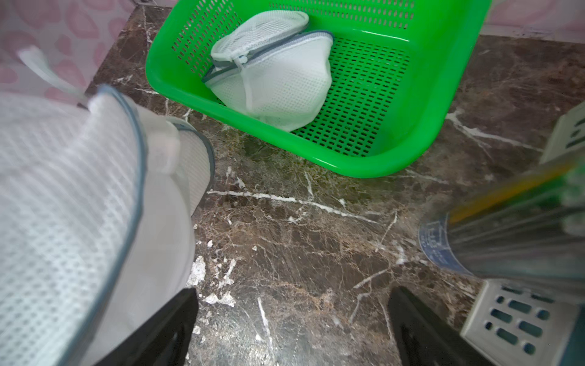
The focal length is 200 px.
To point right at the basket located at (x=403, y=44), the image-frame shift for the gripper is up.
The basket located at (x=403, y=44) lies at roughly 296 mm from the camera.
Taken left-right from the claw, the basket located at (x=403, y=44) is located 161 mm right.
